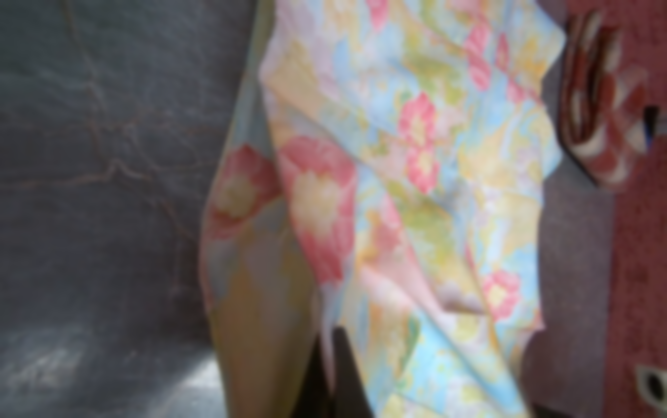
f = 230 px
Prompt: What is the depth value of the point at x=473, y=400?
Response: Approx. 18.0 cm.

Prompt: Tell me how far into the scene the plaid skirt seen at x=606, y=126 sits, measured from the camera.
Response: Approx. 32.6 cm.

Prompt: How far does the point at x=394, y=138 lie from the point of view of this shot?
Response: Approx. 16.1 cm.

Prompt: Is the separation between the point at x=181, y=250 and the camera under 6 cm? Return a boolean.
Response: False

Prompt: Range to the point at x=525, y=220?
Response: Approx. 23.4 cm.

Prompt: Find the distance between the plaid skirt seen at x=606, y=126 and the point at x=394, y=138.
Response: Approx. 38.3 cm.

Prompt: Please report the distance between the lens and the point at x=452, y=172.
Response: Approx. 20.0 cm.

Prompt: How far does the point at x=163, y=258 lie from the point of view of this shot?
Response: Approx. 10.3 cm.

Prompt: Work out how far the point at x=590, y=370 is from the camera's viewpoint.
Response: Approx. 43.7 cm.

